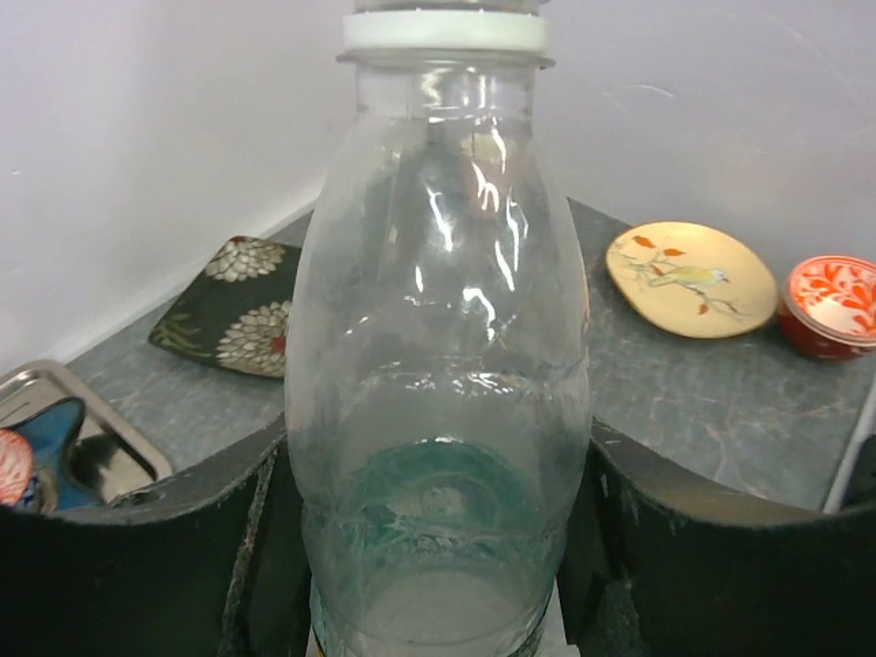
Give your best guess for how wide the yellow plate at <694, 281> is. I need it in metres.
approx. 0.20 m
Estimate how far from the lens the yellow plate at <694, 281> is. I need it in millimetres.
approx. 669 mm
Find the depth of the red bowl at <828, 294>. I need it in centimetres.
approx. 60 cm
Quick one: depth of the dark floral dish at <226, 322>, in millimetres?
approx. 626 mm
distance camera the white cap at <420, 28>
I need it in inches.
approx. 3 in
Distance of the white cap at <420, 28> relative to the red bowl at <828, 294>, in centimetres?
approx. 69 cm
